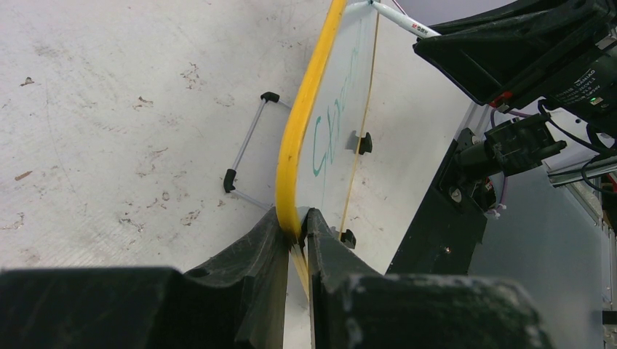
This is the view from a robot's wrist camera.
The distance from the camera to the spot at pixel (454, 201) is 53 centimeters.
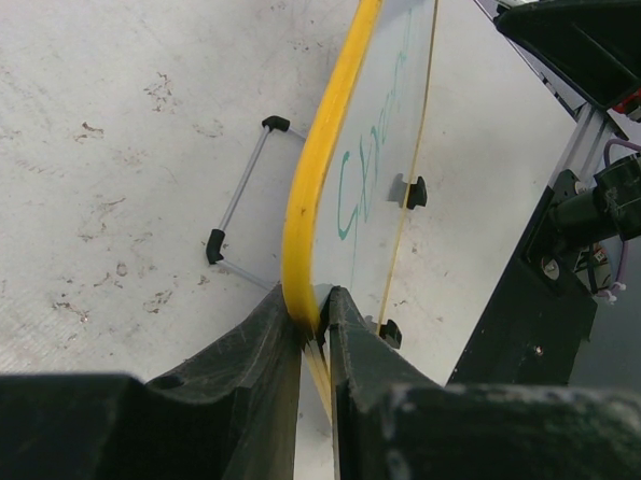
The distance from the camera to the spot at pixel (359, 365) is 8 centimeters.
